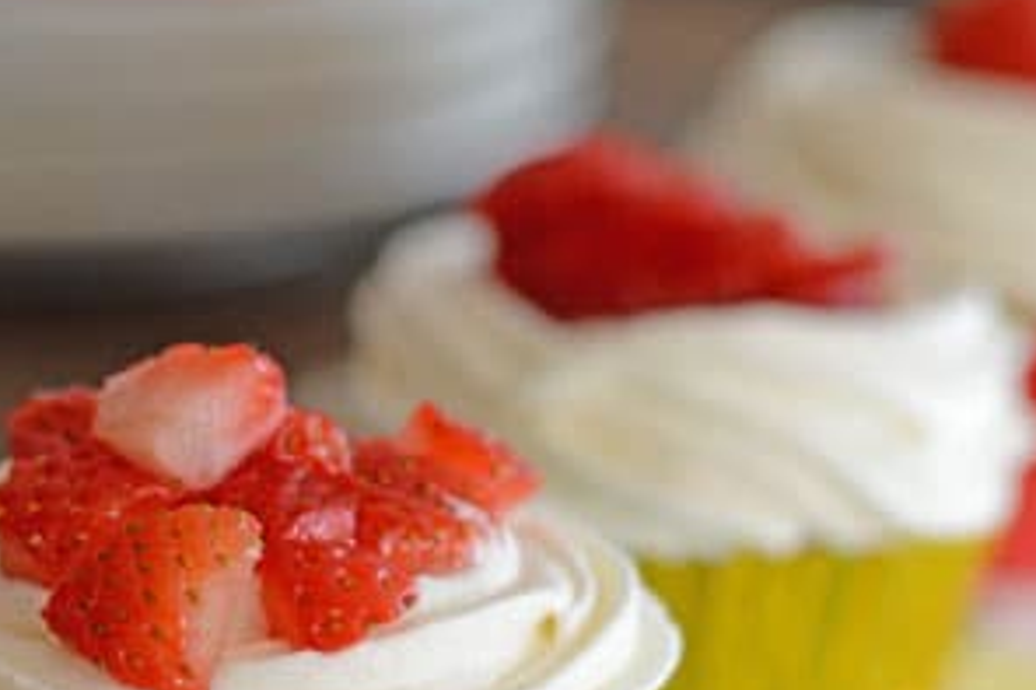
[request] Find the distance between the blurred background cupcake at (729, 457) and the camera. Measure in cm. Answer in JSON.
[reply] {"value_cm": 48.0}
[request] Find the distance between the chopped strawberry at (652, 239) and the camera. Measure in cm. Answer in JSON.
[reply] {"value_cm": 48.7}
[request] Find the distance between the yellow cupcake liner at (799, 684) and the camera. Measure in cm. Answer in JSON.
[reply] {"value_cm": 49.4}
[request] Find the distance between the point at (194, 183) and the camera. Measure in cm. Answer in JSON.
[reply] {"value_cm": 60.4}
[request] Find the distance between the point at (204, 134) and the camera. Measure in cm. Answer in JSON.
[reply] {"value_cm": 60.3}
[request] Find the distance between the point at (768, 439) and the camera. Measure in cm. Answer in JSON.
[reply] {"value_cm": 48.0}
